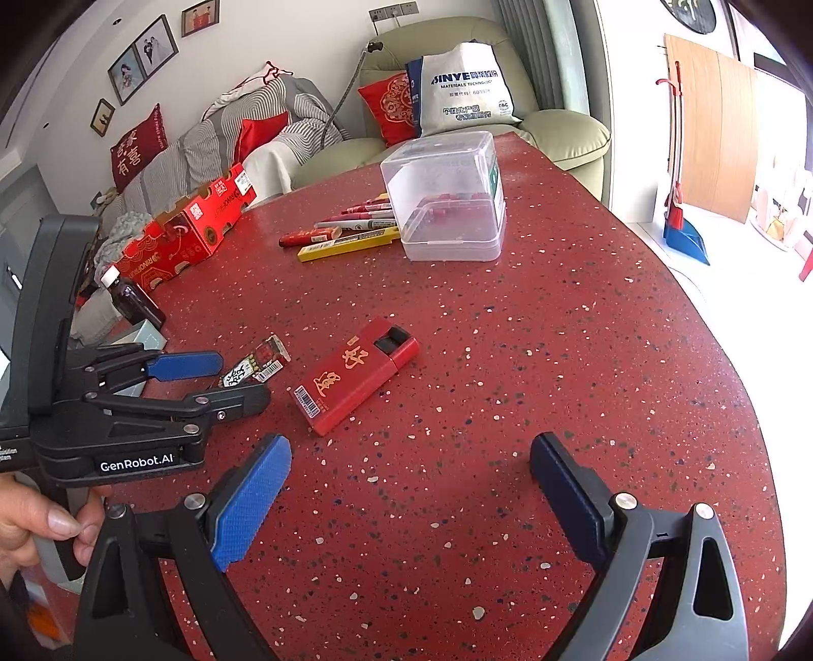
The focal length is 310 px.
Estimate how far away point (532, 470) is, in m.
0.108
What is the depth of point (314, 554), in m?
0.108
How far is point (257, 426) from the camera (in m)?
0.161
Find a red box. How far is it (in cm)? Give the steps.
Pixel: (331, 391)
Endpoints: (304, 414), (402, 329)
Apparent size = sqrt((402 - 304)**2 + (414 - 329)**2) = 130 px
Actual size ~ 6.6 cm
Depth = focal length * actual size / apparent size = 310 * 6.6 / 130 = 15.7 cm
